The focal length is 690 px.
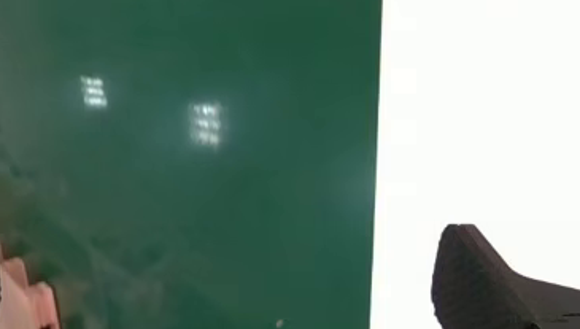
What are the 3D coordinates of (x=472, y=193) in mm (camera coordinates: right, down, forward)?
(87, 15, 357)

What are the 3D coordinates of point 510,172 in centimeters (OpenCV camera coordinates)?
(9.9, 0.4, 33.8)

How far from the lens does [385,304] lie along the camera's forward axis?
1.388 ft

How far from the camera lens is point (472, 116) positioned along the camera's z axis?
0.34 meters

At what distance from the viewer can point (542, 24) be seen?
309mm

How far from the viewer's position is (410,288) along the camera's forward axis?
405 mm

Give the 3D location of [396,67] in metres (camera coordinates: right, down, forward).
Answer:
(0.052, -0.049, 0.369)

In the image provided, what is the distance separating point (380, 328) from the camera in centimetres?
43.2

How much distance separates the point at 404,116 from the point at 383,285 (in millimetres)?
106

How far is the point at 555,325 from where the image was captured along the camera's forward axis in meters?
0.12

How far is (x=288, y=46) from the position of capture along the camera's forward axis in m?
0.47

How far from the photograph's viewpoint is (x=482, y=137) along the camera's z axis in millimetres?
344

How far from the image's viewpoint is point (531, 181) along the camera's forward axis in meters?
0.33
